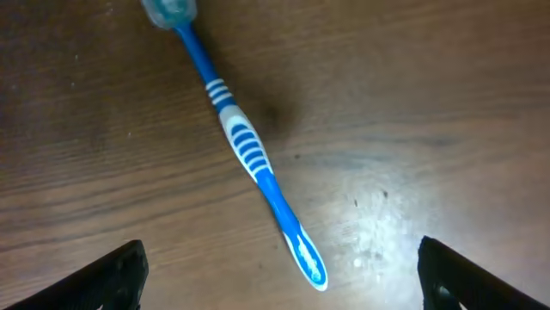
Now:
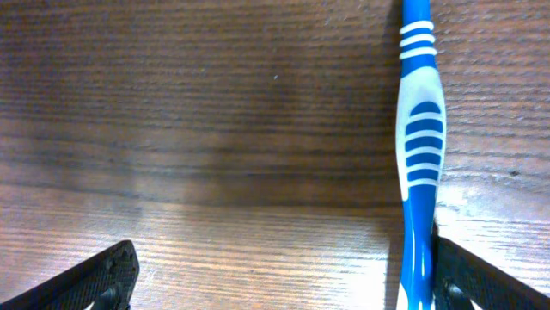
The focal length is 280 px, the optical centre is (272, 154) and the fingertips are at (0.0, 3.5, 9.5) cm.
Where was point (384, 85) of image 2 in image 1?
[203, 123]
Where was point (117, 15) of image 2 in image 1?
out of view
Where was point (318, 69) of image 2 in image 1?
[156, 122]
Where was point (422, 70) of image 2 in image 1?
[228, 107]
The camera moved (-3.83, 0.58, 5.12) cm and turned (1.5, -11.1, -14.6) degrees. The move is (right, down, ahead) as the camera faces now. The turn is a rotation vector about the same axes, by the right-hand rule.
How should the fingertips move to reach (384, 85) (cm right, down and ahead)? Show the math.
In image 1: (203, 123)
Lens distortion: small
Corrected for the turn = (203, 123) rotated by (-1.5, 11.1, 14.6) degrees = (267, 122)
Disparity in x = 267 - 384 = -117 px
Pixels from centre = 267 - 272 = -5 px
Depth = (focal length * move right - pixels from centre * move ahead) / disparity = (280 * (-3.83) - (-5) * 5.12) / (-117) = (-1072.4 - (-25.6)) / (-117) = -1046.8 / (-117) = 8.9 cm
Right of the camera = (x - centre x) * depth / focal length = (384 - 272) * 8.9 / 280 = 3.6 cm
Down from the camera = (y - centre y) * depth / focal length = (85 - 154) * 8.9 / 280 = -2.2 cm
Offset = (right, down, depth) - fingertips = (3.6, -2.2, 8.9) - (0.0, 3.5, 9.5) = (3.6, -5.7, -0.6) cm
Between the fingers? no
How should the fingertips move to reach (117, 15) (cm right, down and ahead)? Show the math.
In image 1: out of view, so can't triangulate
Estimated depth: about 9.4 cm
Right of the camera = (x - centre x) * depth / focal length = (117 - 272) * 9.4 / 280 = -5.2 cm
Down from the camera = (y - centre y) * depth / focal length = (15 - 154) * 9.4 / 280 = -4.7 cm
Offset = (right, down, depth) - fingertips = (-5.2, -4.7, 9.4) - (0.0, 3.5, 9.5) = (-5.2, -8.2, -0.1) cm
Between the fingers? no
